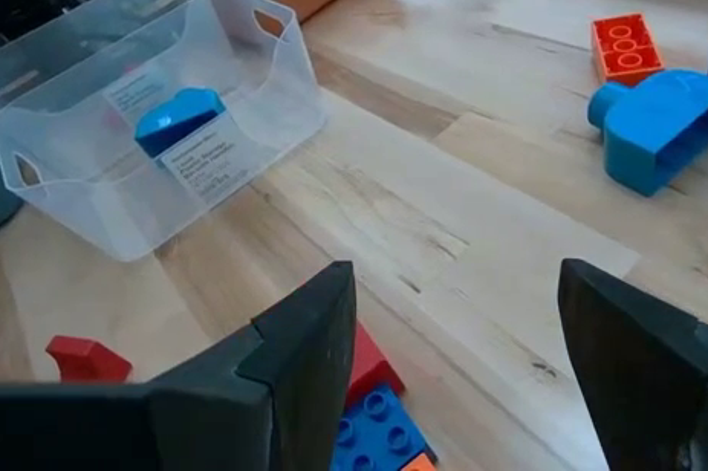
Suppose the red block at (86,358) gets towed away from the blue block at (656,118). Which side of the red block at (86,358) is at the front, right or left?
left
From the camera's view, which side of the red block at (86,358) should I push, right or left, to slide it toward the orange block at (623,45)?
left
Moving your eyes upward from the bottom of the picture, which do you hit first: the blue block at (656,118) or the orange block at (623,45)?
the blue block
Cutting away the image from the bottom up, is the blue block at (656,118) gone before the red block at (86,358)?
no
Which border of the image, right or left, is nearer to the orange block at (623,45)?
right
